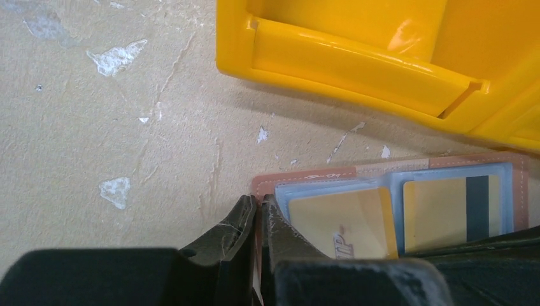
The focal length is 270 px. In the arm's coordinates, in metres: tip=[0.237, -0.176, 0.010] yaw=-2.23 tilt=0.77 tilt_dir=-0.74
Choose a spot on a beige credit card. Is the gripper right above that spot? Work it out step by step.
Beige credit card: at (344, 221)
Spot straight below the gripper: (259, 199)
Offset right in the picture ≈ 0.047 m
Offset up in the picture ≈ -0.012 m
Picture right, in the arm's axes = (cos(yaw), sin(yaw)) = (cos(-2.23), sin(-2.23)) = (-0.612, -0.790)
Picture up, in the arm's axes = (-sin(yaw), cos(yaw)) = (0.790, -0.612)
Move = offset right · picture right + offset up · picture up = 0.047 · (-0.612, -0.790) + (-0.012) · (0.790, -0.612) = (-0.038, -0.030) m
New position = tip + move = (0.237, -0.176) + (-0.038, -0.030) = (0.199, -0.206) m
Length of the move = √((-0.038)² + (-0.030)²) = 0.048 m
Lined up (within 0.02 m)? 0.048 ≥ 0.02, so no
